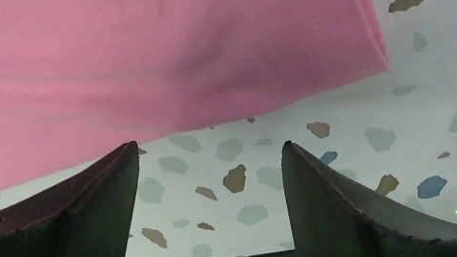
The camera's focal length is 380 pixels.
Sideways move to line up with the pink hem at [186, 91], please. left 1.1 centimeters
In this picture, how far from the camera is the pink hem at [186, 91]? 17.1 centimeters
